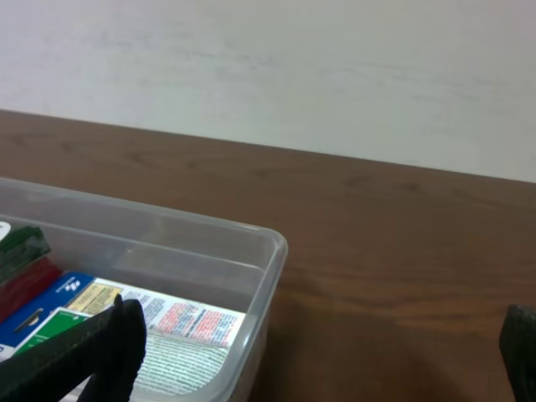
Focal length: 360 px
From the end effector fingertips to the container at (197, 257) it is two hundred three millimetres.
